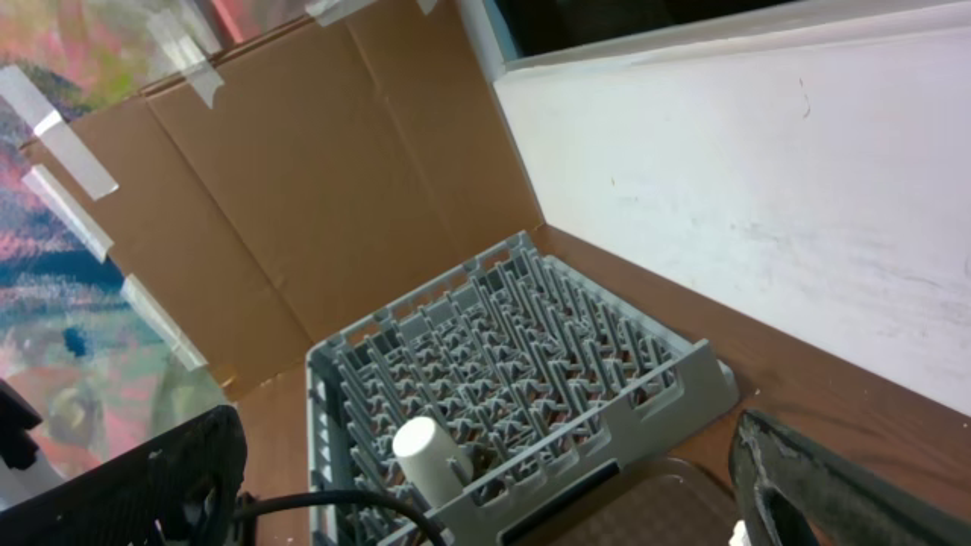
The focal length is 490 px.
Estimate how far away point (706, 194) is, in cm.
62.7
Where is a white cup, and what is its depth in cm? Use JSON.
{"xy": [422, 445], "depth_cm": 54.4}
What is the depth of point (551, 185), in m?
1.062
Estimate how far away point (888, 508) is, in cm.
6.1
